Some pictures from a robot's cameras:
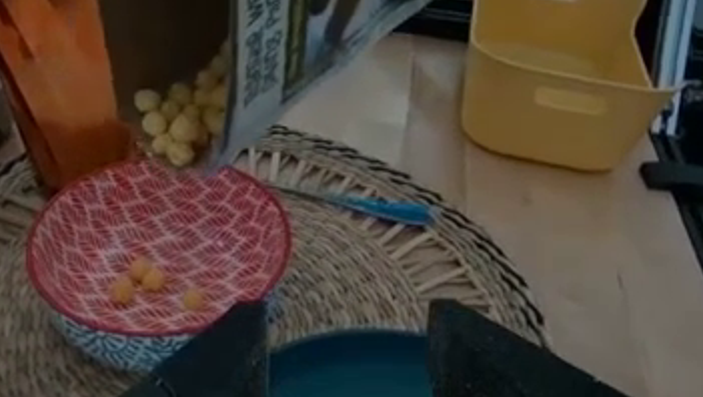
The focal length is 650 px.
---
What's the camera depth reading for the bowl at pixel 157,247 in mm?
327 mm
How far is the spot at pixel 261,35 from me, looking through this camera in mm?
229 mm
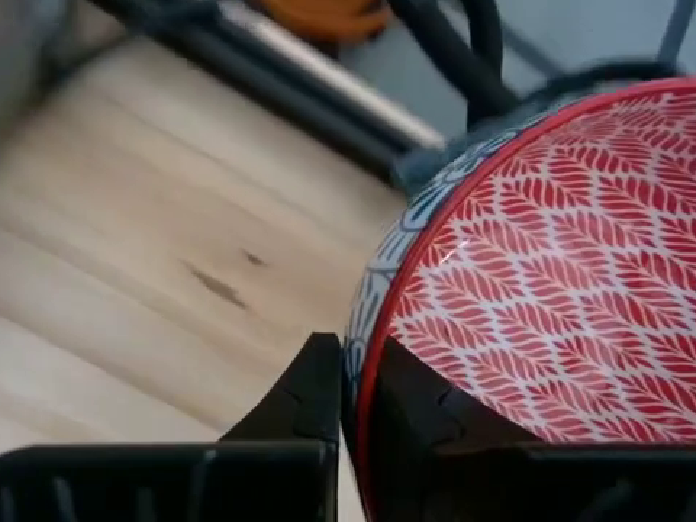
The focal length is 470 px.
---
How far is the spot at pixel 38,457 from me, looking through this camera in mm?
33 mm
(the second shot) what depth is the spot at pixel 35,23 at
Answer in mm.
189 mm
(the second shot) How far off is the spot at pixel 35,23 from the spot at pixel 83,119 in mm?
44 mm
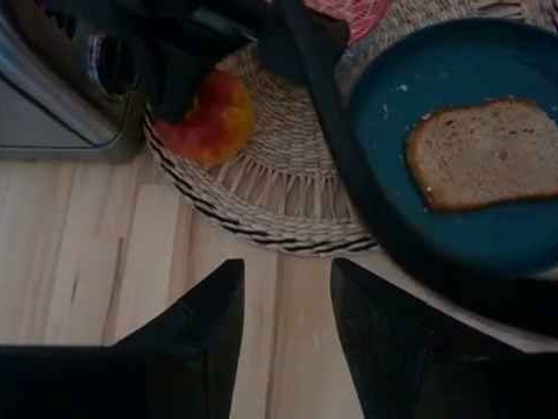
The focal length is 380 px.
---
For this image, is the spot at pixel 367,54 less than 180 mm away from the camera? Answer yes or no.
no
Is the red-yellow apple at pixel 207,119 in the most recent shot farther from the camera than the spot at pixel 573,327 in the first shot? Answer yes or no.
no
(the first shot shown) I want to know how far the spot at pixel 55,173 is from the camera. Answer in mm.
373 mm
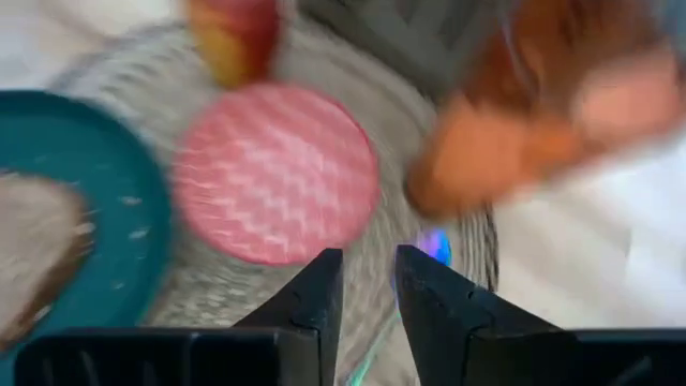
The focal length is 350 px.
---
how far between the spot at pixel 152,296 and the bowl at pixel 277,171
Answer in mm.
110 mm
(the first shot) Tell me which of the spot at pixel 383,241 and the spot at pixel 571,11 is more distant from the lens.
the spot at pixel 571,11
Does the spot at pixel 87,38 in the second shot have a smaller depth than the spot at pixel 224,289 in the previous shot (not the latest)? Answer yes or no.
no
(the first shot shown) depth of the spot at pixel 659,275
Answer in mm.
422 mm
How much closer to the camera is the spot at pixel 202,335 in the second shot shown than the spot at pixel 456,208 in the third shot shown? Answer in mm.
93 mm
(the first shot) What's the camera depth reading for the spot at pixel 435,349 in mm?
103 mm
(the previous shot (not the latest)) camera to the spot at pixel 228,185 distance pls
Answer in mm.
331 mm
